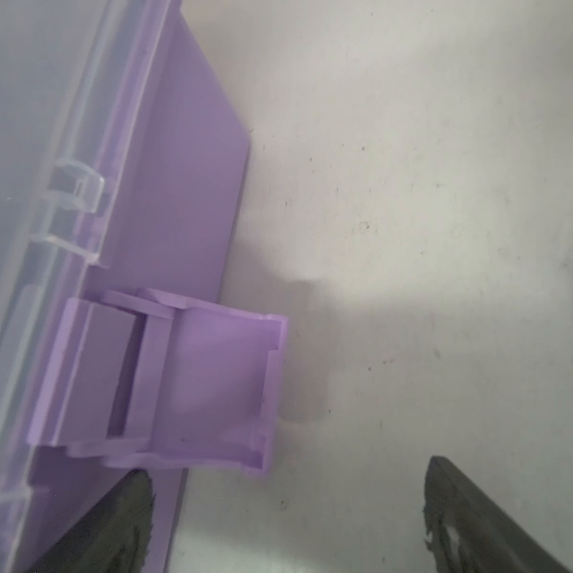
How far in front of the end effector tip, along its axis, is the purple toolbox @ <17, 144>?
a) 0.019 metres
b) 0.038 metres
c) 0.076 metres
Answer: a
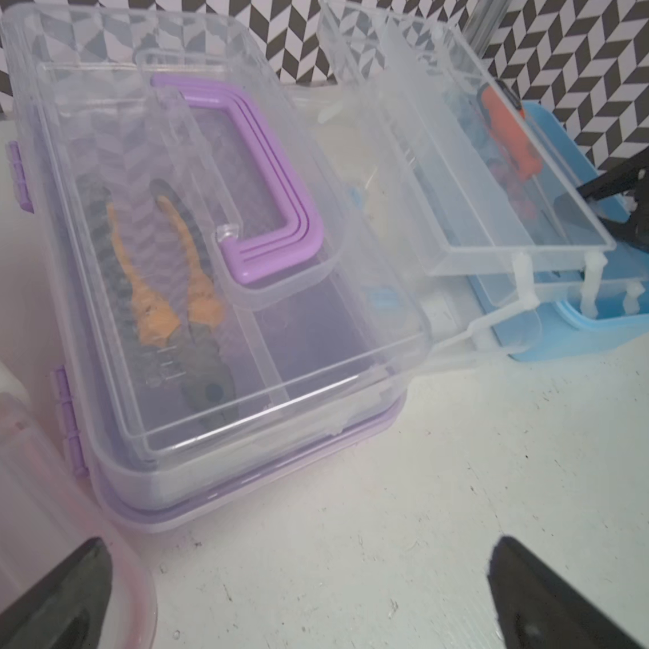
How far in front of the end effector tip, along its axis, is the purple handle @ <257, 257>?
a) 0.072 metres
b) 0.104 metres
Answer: b
